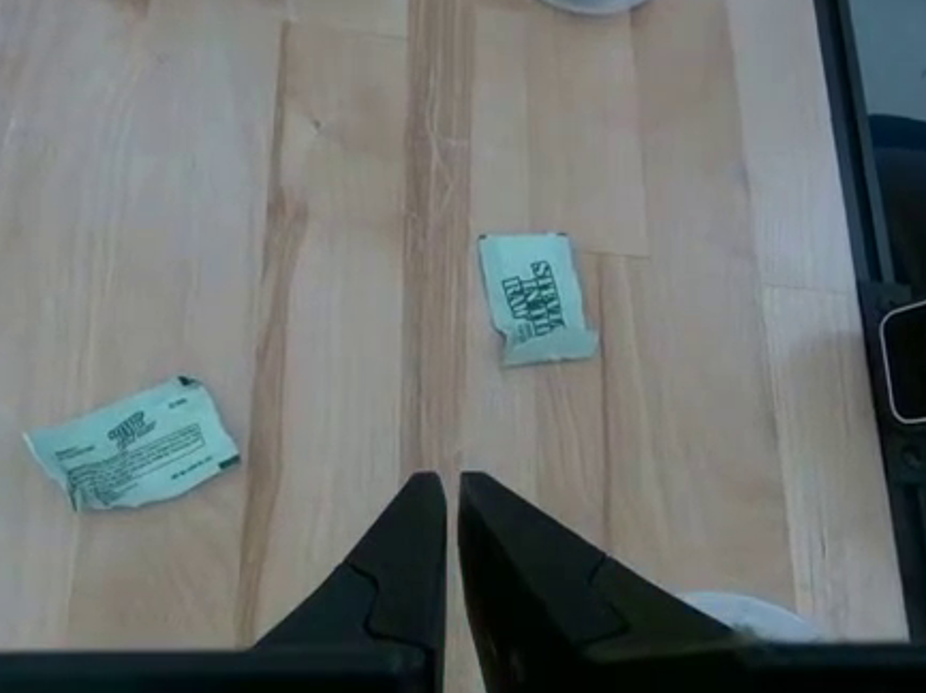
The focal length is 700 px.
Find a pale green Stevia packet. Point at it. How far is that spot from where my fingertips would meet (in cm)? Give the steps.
Where the fingertips would meet: pixel (446, 494), depth ≈ 11.0 cm
Pale green Stevia packet: pixel (131, 454), depth ≈ 20.3 cm
Forward = object depth - fingertip depth = 20.3 - 11.0 = 9.3 cm
Right of the fingertips ≈ -8.4 cm
Down from the fingertips ≈ 0.5 cm
Total distance = √(forward² + right² + down²) = √(9.3² + (-8.4)² + 0.5²) = 12.5 cm
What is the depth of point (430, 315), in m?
0.233
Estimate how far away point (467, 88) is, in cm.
25.8
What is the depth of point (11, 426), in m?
0.200
